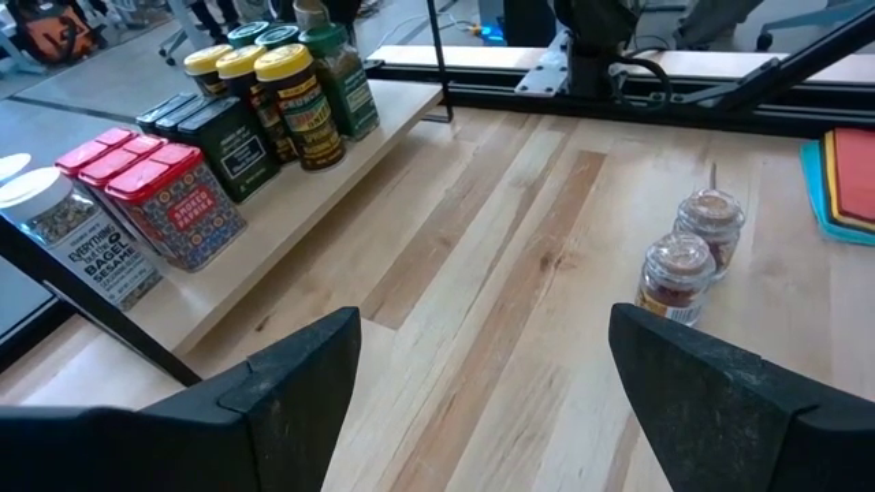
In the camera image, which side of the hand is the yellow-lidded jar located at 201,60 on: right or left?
Left.
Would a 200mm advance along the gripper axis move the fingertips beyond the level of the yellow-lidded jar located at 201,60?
Nope.
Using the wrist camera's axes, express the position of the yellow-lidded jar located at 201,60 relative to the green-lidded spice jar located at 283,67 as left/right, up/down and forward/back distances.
95mm left, 26mm up and 45mm forward.
